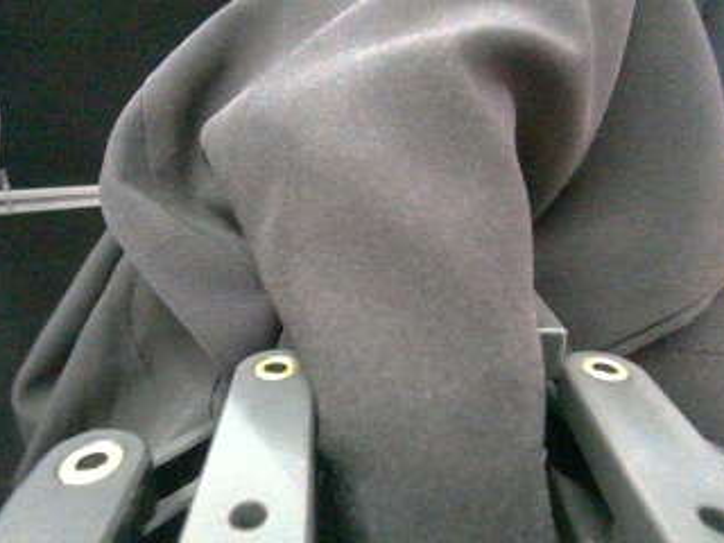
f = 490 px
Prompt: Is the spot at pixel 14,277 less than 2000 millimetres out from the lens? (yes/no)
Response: Yes.

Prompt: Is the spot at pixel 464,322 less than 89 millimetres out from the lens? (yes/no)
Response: Yes.

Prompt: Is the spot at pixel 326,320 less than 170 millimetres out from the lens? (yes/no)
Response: Yes.

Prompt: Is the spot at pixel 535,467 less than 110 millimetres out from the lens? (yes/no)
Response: Yes.

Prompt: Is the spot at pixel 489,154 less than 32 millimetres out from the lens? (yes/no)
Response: No.

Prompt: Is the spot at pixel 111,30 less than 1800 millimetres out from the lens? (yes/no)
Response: Yes.

